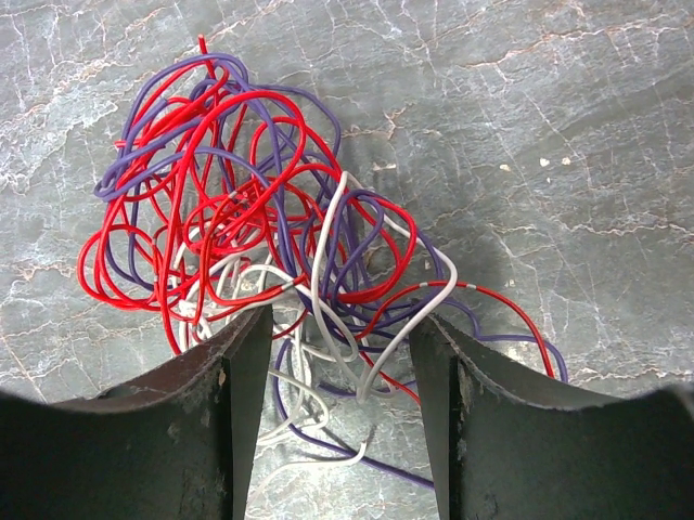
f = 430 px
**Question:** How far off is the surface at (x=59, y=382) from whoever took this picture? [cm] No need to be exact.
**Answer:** 20 centimetres

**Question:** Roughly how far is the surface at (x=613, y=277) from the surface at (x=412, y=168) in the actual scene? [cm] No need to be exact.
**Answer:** 8 centimetres

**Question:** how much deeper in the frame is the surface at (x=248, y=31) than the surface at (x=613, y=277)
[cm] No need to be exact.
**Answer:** 3 centimetres

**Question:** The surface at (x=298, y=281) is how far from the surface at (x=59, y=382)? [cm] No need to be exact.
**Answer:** 14 centimetres

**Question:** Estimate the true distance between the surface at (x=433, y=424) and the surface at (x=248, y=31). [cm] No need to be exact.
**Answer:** 17 centimetres

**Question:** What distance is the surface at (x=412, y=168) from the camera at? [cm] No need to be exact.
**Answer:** 16 centimetres

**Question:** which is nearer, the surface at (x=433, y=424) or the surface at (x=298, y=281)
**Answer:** the surface at (x=433, y=424)

